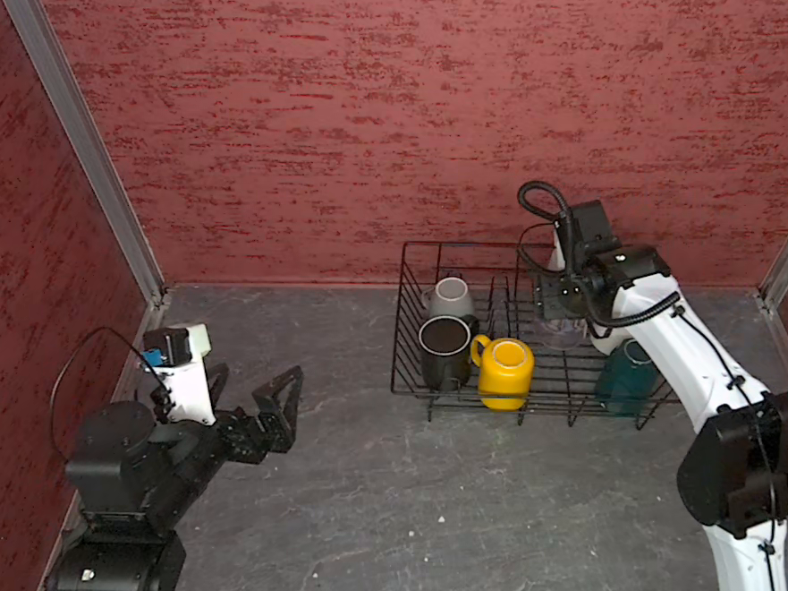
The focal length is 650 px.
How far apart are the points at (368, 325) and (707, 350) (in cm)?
67.5
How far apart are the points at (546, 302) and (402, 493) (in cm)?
35.4
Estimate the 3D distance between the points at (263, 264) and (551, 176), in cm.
56.0
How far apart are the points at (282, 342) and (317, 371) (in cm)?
9.0
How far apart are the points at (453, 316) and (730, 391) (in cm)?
50.3
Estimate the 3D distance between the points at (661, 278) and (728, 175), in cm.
50.2
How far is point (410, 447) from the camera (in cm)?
102.1
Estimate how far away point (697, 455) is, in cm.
62.3
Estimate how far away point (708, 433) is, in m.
0.59
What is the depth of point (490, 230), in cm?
117.0
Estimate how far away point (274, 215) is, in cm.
114.5
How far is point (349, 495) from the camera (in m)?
0.96
